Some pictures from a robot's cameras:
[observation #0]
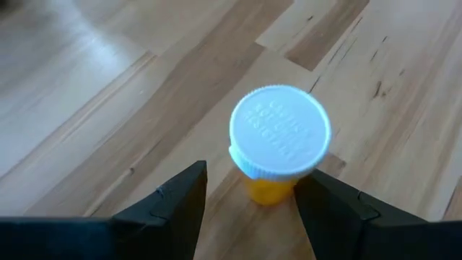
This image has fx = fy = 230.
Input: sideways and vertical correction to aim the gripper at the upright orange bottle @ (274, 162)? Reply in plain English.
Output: Approximately 0.1 cm right and 2.8 cm up.
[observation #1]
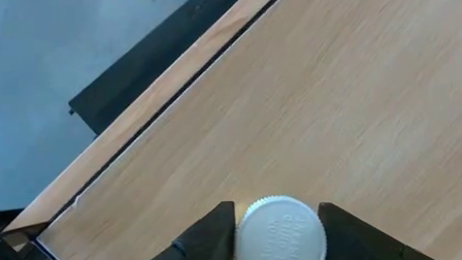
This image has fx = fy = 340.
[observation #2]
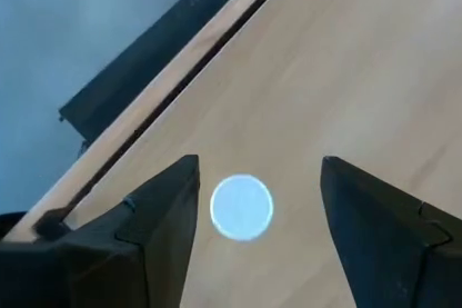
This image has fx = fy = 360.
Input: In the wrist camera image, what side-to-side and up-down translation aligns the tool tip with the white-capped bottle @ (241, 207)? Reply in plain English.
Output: The move is 0.7 cm left and 3.3 cm down.
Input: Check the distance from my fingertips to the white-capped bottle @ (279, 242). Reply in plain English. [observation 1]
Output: I estimate 1.9 cm.
